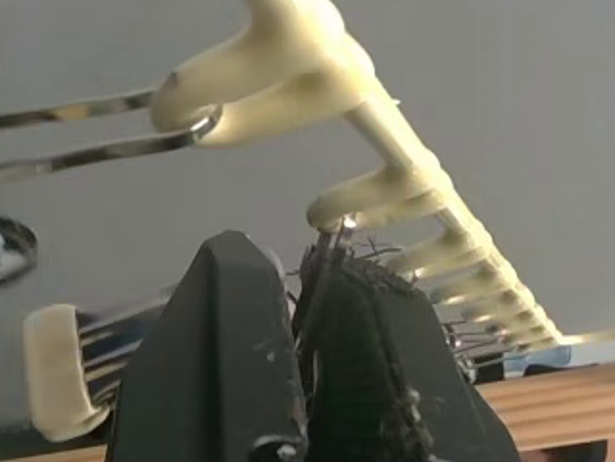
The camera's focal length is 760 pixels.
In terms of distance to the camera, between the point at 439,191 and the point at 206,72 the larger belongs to the point at 439,191.
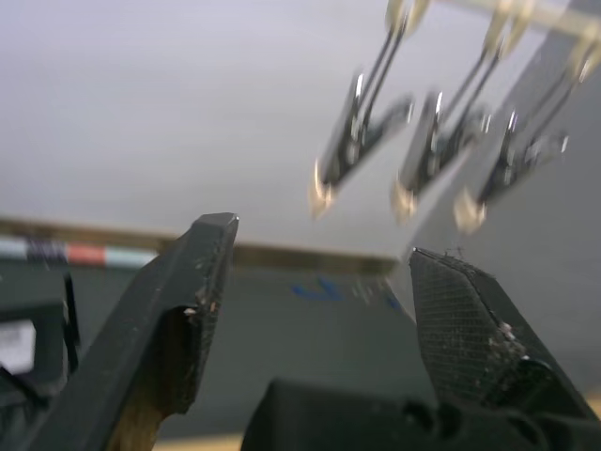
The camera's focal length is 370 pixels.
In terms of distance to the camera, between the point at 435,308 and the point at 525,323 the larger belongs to the point at 435,308.
